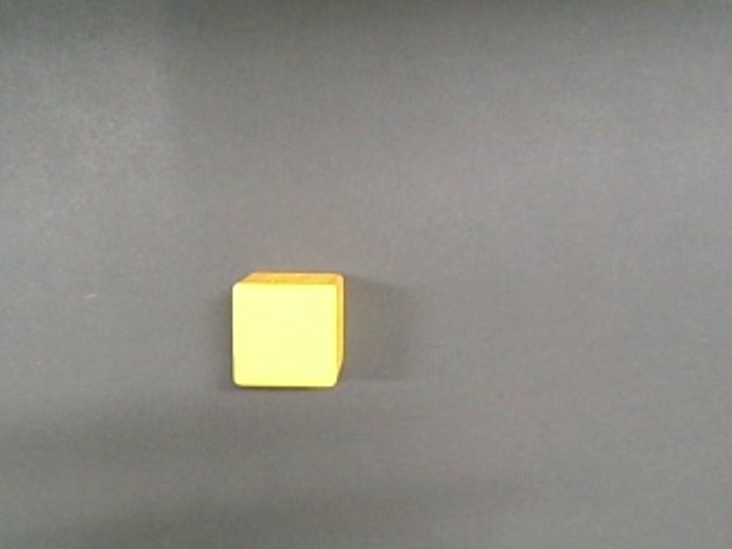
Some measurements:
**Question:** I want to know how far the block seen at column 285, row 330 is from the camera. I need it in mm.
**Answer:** The camera is 424 millimetres from the block seen at column 285, row 330.

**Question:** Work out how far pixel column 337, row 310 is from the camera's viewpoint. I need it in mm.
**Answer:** Somewhere near 440 millimetres.

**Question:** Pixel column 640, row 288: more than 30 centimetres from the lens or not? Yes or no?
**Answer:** yes

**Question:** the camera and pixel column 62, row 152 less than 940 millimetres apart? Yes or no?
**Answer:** yes

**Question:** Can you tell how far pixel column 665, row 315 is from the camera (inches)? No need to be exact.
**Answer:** Looks like 18 inches.

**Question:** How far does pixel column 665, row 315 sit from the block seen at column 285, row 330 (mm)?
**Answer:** Looks like 203 millimetres.

